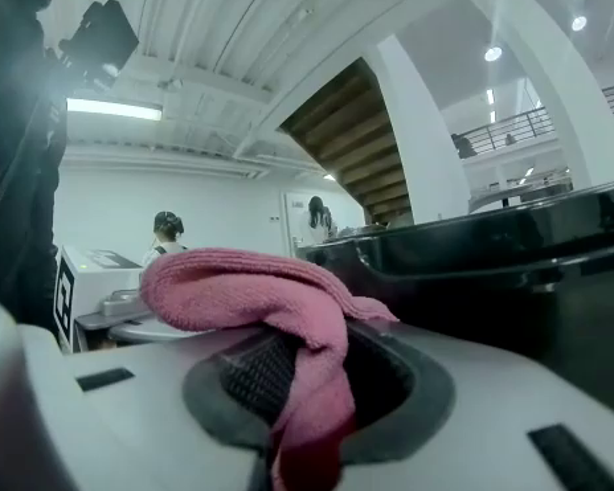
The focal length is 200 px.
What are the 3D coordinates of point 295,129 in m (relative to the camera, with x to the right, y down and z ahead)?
(-0.158, -1.483, 2.279)

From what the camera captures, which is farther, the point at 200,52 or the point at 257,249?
the point at 257,249

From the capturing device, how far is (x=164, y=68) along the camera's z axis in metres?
1.104

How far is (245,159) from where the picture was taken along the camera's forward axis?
271.7 centimetres

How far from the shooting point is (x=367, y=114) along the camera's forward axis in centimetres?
188.9

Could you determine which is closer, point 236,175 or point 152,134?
point 152,134

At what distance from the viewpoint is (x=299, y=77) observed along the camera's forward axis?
1406 millimetres

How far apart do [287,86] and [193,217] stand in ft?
7.481

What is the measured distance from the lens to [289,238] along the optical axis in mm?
3862

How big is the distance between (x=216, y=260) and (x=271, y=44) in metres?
2.063

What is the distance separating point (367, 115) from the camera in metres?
1.908

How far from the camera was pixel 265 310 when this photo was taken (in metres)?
0.091

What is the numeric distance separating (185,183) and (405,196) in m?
3.387

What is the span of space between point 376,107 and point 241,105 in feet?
5.165

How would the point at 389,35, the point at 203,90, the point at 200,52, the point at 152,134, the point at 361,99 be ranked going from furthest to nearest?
the point at 152,134, the point at 361,99, the point at 203,90, the point at 200,52, the point at 389,35

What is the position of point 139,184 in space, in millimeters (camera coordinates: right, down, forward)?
(-2404, -783, 2296)

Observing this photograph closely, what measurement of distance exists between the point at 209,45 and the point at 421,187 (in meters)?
2.036

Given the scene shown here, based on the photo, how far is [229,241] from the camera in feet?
10.398

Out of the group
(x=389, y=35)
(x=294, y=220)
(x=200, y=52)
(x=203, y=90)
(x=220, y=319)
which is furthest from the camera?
(x=294, y=220)

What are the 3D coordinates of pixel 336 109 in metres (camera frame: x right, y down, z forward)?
(0.333, -1.553, 1.938)

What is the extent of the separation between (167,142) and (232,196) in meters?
1.343

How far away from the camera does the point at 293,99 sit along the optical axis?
5.520 ft

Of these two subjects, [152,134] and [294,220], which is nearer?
[152,134]
